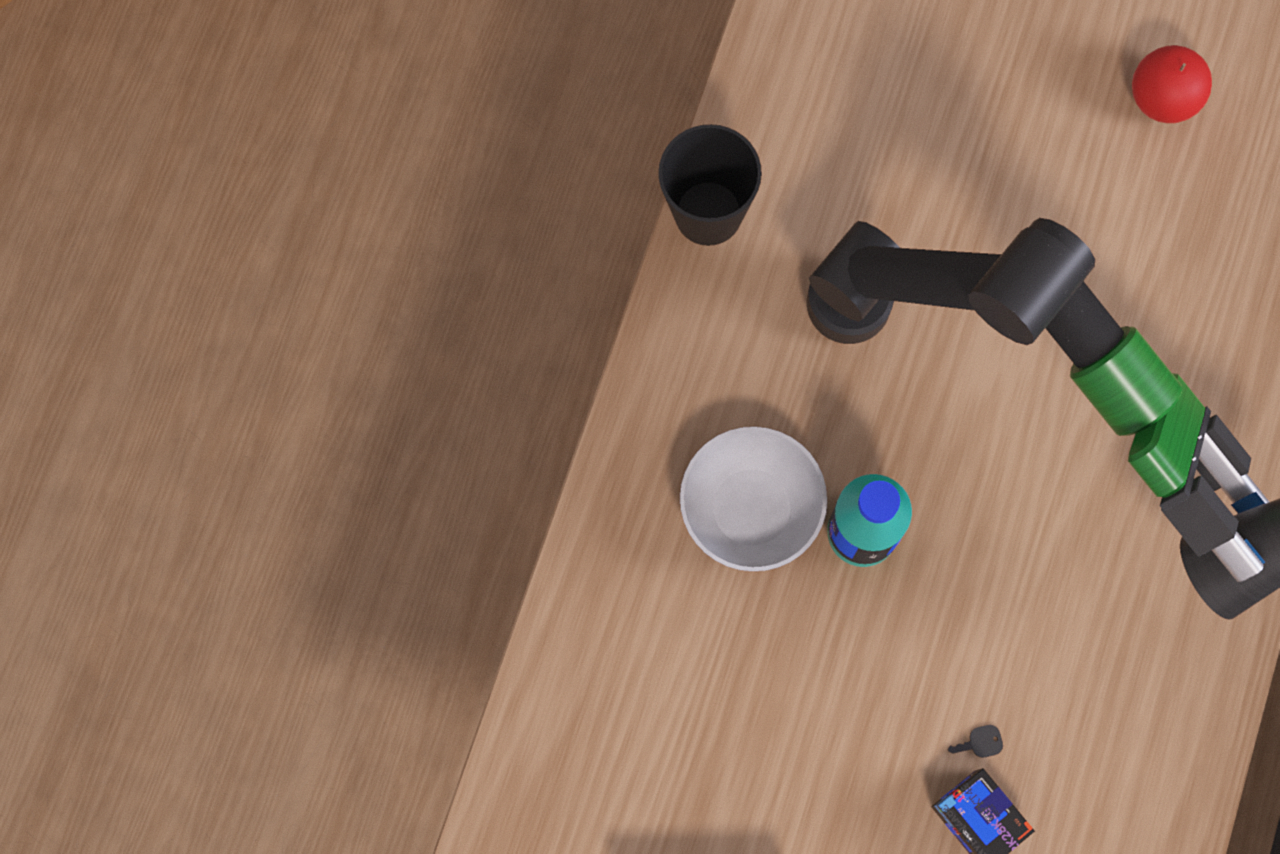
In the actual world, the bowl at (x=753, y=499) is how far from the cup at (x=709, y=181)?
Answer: They're about 28 cm apart.
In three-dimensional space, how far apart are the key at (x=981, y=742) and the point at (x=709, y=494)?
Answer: Approximately 29 cm.
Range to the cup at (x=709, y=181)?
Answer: 158 cm or so.
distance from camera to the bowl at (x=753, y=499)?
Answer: I'd estimate 152 cm.
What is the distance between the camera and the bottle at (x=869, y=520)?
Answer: Roughly 139 cm from the viewpoint.
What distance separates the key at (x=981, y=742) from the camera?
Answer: 147 cm from the camera.
